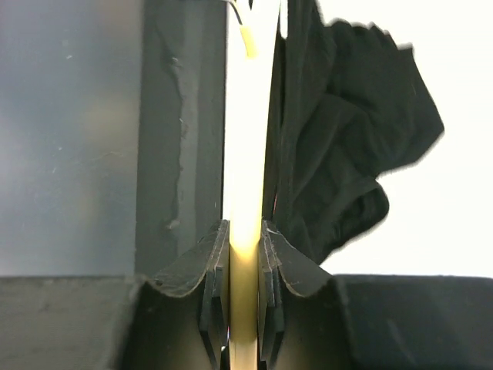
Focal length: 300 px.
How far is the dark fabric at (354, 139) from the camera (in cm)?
35.4
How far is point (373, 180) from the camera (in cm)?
34.6
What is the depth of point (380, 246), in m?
0.36
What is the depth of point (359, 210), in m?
0.35
